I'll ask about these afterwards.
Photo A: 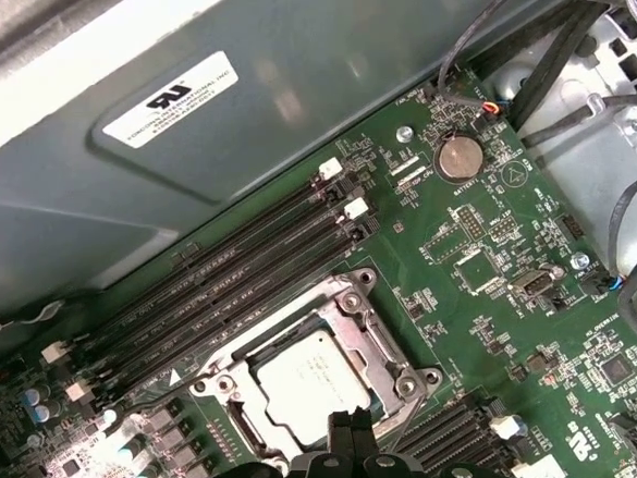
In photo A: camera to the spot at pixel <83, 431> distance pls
20.3 cm
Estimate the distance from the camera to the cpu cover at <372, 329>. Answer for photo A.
19.4 cm
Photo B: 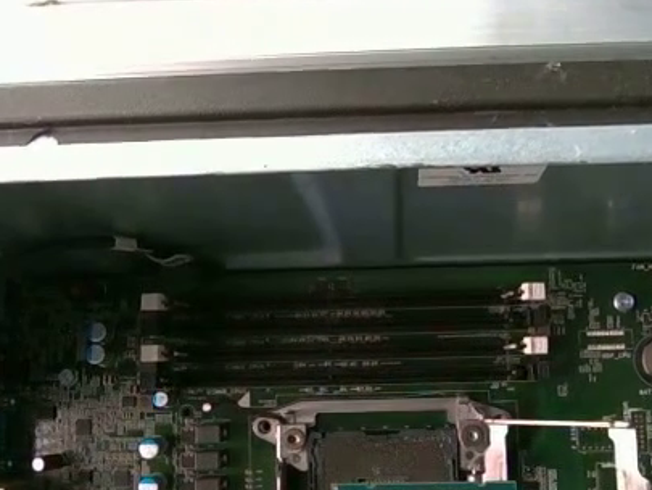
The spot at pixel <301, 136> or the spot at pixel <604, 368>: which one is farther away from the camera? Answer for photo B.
the spot at pixel <604, 368>
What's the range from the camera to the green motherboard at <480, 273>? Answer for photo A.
20.1 cm
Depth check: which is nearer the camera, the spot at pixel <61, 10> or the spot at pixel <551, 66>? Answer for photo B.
the spot at pixel <551, 66>
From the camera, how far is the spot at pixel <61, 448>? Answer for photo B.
26.2 cm
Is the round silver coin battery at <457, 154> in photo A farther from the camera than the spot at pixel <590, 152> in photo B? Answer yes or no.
yes
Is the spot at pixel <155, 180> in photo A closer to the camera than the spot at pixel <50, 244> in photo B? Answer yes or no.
yes
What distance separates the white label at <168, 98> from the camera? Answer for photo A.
9.3 cm
